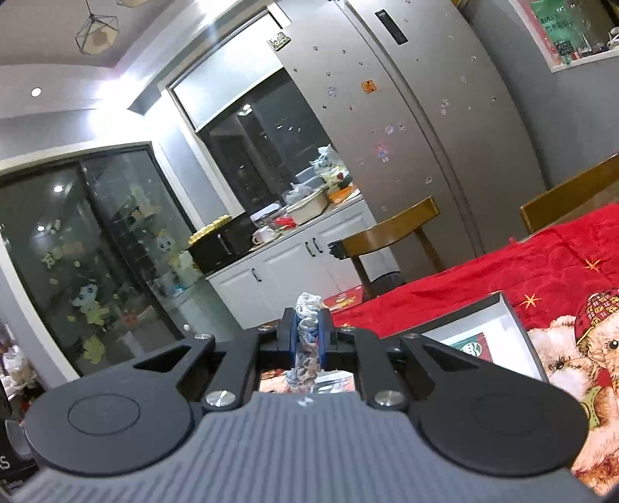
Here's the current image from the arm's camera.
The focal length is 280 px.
Q1. Camera-to-cloth at 542,279 range?
A1. 31.1 centimeters

Q2. Need to know if the point at 377,201 is further from the camera than the box at 511,337.
A2. Yes

Q3. does the point at 542,298 sit further than 10 centimeters away from the lens
A3. Yes

Q4. Distance of the cloth at 542,279 relative to the box at 511,337?
A4. 12.0 centimeters

Q5. Distance of the point at 522,201 from the lens?
A5. 115.2 centimeters

